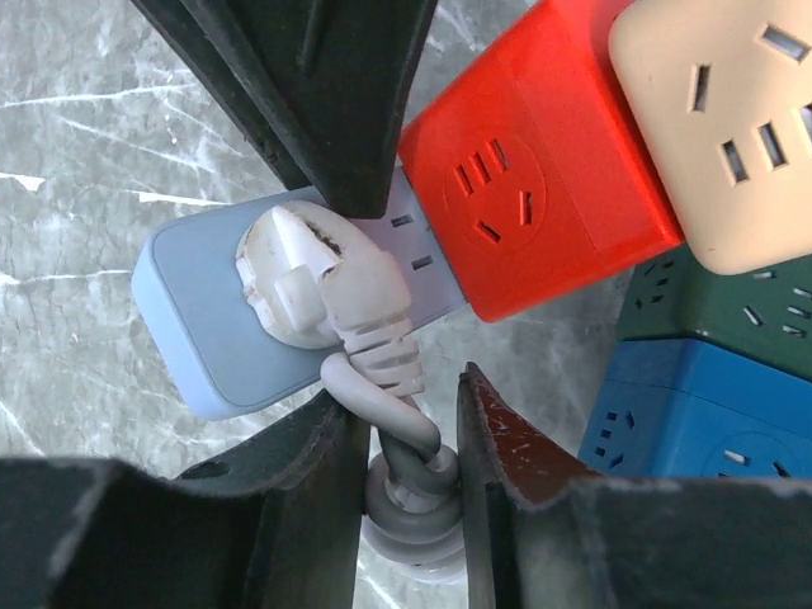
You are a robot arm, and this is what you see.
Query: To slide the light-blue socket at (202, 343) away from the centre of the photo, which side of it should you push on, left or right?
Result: Right
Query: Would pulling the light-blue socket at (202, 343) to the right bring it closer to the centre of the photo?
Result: Yes
